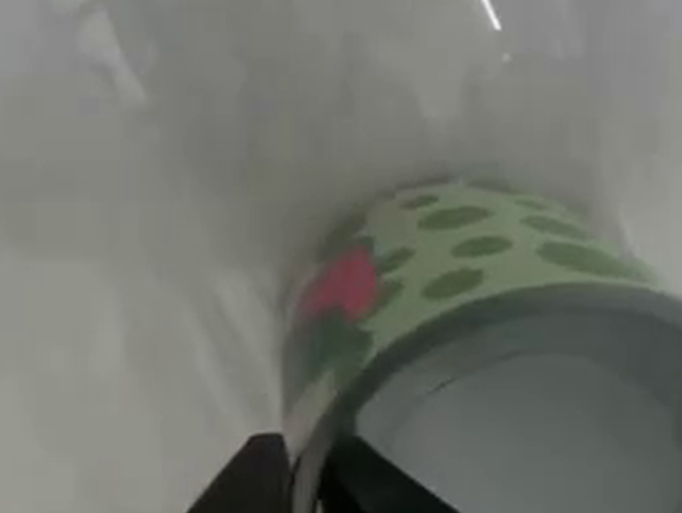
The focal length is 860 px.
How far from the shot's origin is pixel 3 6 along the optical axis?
0.14m

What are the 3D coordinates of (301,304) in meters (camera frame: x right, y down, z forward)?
(-0.006, 0.008, 0.133)

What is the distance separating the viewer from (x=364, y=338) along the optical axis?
0.10 meters

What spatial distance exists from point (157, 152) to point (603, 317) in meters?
0.07

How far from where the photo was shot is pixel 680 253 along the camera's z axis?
0.16 m

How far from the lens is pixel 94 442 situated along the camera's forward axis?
0.517 ft

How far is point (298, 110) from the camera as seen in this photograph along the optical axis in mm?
143

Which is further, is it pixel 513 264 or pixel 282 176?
pixel 282 176

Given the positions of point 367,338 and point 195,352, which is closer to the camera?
point 367,338

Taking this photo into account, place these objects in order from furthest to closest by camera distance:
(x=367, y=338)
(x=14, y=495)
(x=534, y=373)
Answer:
(x=14, y=495) > (x=534, y=373) > (x=367, y=338)

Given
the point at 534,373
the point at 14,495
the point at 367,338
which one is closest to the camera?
the point at 367,338

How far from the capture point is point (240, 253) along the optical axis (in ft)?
0.49

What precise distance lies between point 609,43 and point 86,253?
92mm

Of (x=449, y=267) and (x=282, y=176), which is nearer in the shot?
(x=449, y=267)

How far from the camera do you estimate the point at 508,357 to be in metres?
0.13

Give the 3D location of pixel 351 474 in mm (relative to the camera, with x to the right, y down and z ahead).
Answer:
(1, 23, 91)

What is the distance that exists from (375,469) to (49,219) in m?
0.08

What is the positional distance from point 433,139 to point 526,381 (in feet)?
0.14

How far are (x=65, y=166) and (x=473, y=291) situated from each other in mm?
76

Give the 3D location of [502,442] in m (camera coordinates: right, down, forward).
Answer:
(0.023, 0.027, 0.126)

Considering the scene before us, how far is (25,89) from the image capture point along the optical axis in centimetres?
13.8

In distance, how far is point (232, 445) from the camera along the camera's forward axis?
0.525 feet

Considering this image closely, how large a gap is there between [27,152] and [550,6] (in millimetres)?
87
